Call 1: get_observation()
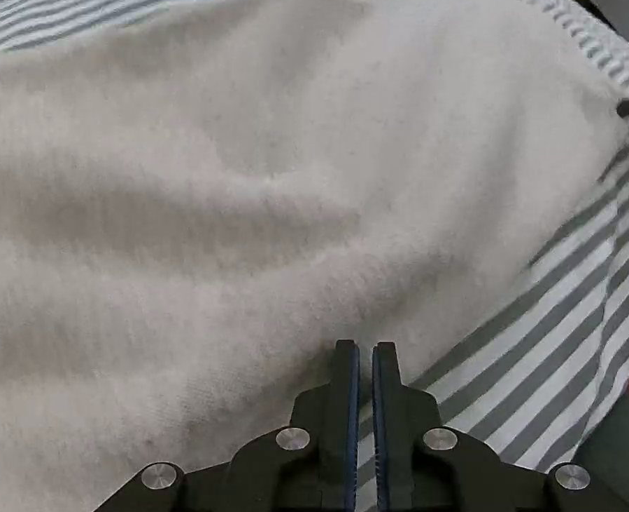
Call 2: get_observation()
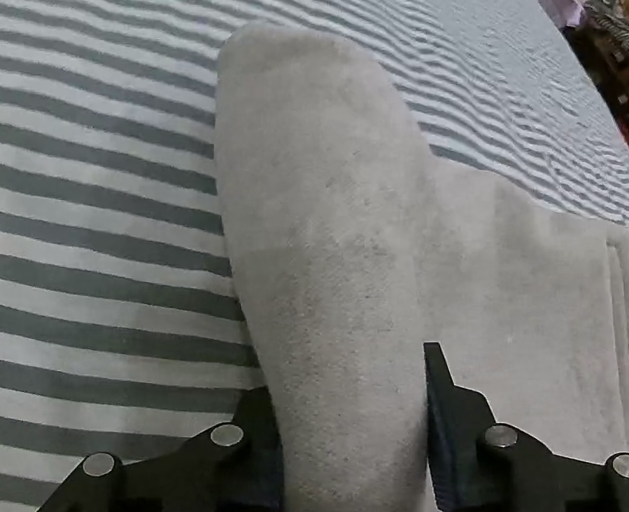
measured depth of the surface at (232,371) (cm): 14
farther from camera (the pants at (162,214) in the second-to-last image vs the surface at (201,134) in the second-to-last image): surface at (201,134) in the second-to-last image
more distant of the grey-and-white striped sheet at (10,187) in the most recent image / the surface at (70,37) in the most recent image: surface at (70,37) in the most recent image
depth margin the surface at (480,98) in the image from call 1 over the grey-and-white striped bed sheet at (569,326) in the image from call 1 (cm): 5
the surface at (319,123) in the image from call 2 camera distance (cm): 12
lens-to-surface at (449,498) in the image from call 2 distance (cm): 7
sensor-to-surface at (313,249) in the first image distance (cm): 16
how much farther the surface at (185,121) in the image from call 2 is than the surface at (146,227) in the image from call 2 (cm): 3
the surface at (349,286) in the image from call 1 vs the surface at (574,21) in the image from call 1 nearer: surface at (349,286) in the image from call 1
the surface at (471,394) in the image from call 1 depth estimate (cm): 16
